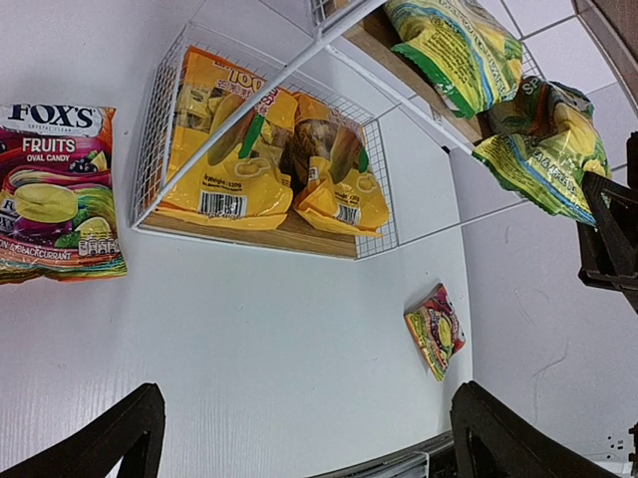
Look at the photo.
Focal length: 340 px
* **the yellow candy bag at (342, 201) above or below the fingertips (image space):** above
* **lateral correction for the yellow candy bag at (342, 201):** right
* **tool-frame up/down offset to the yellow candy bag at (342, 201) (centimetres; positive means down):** 4.3
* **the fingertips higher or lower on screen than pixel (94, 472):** higher
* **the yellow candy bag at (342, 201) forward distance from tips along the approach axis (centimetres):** 29.9
